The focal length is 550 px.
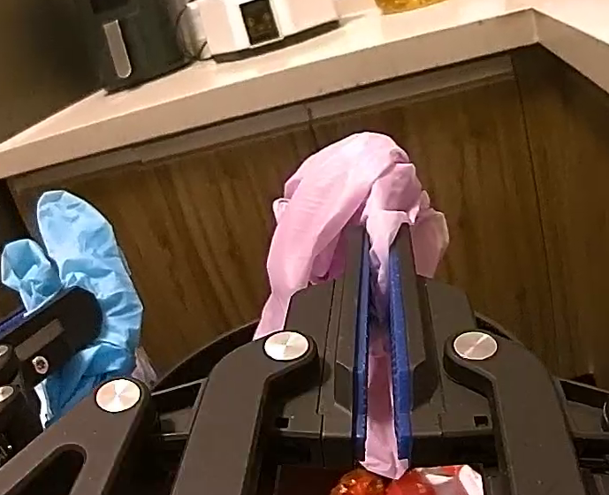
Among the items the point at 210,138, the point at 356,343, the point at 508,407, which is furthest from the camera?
the point at 210,138

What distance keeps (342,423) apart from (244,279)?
83.8 centimetres

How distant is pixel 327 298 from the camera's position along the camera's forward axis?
10.4 cm

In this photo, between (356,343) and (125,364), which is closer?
(356,343)

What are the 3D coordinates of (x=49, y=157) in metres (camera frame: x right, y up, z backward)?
(-0.447, 0.130, -0.855)

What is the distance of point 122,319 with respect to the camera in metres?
0.178

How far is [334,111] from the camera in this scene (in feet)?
2.420

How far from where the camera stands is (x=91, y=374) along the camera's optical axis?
168mm

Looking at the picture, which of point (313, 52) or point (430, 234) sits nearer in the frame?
point (430, 234)

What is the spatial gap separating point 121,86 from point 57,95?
0.195 meters

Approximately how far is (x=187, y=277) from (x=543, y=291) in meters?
0.599

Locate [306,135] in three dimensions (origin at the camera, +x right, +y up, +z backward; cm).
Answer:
(0.2, 16.0, -76.3)

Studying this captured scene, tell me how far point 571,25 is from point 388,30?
36.7 centimetres

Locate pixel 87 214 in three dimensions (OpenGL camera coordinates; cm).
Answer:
(-8.5, 0.9, -20.1)

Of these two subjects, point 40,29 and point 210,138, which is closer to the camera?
point 210,138

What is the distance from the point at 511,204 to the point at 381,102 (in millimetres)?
251

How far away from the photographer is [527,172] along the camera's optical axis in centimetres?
73.2

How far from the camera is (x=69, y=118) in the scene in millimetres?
942

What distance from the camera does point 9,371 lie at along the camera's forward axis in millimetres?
128

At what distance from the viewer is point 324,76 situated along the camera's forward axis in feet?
2.302

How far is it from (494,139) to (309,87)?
0.272 meters

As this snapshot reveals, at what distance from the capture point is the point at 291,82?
0.716 meters

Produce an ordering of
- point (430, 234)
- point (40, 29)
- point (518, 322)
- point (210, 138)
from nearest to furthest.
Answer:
1. point (430, 234)
2. point (210, 138)
3. point (518, 322)
4. point (40, 29)
